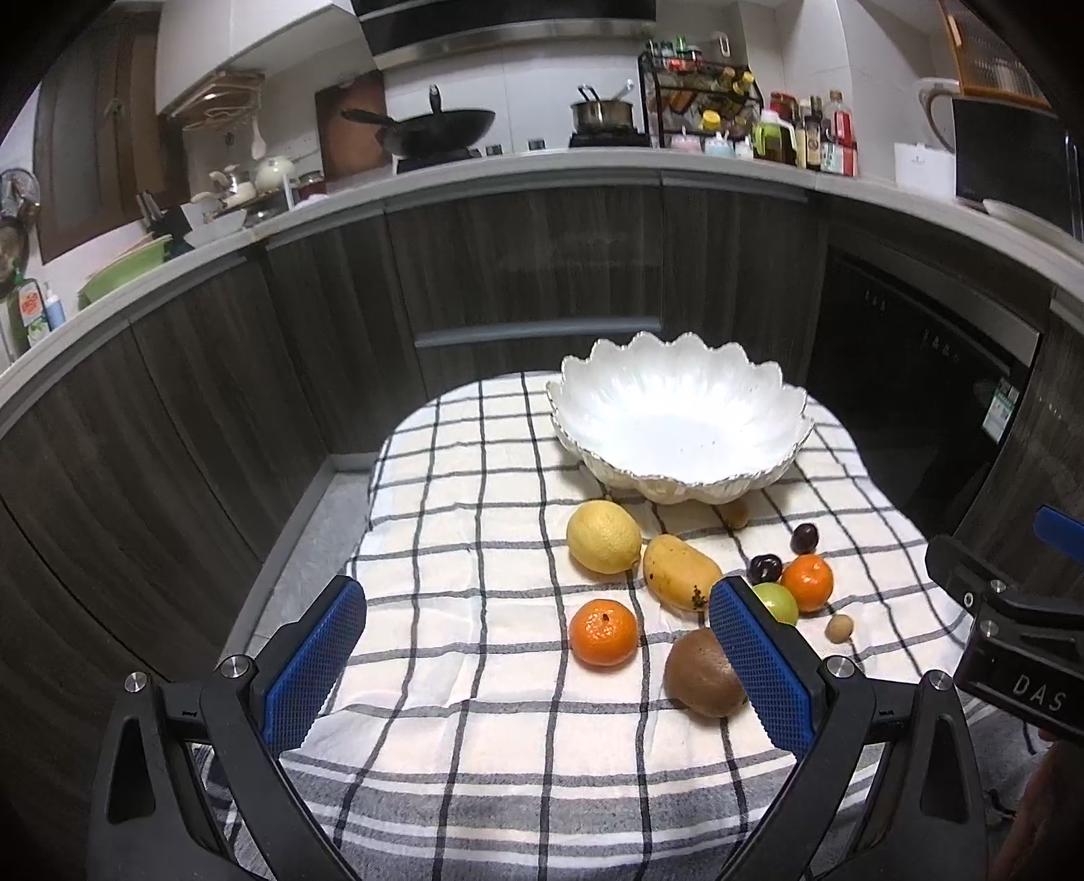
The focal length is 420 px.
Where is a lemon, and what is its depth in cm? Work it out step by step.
Pixel: (603, 537)
Edges: (566, 536), (641, 536)
Apparent span = 641 - 566 = 75 px
Real span ~ 5.9 cm
Distance = focal length * real span / apparent span = 420 * 5.9 / 75 = 33.0 cm
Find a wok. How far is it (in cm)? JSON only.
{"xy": [442, 129], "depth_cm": 77.4}
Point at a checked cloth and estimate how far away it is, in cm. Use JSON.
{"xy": [465, 747], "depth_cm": 22.2}
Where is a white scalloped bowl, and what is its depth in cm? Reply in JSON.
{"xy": [679, 420], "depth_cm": 47.7}
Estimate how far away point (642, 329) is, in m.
0.904
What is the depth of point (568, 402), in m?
0.460
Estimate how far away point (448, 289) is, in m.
0.877
